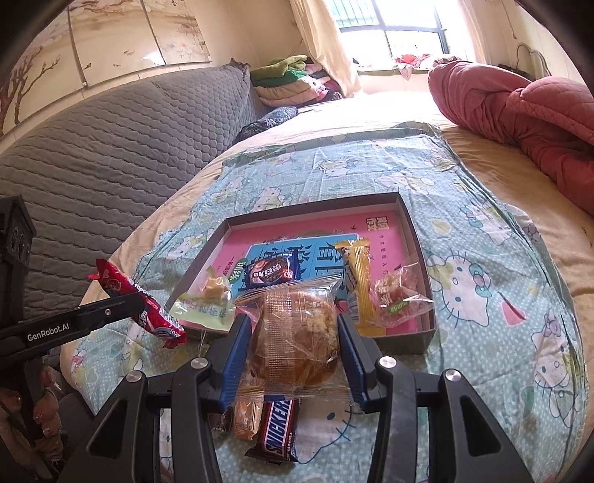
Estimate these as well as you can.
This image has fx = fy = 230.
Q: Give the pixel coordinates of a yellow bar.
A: (358, 282)
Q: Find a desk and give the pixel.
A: Not in the image.
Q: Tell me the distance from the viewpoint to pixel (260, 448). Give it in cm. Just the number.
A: 13.2
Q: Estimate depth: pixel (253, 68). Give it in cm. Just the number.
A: 144.7
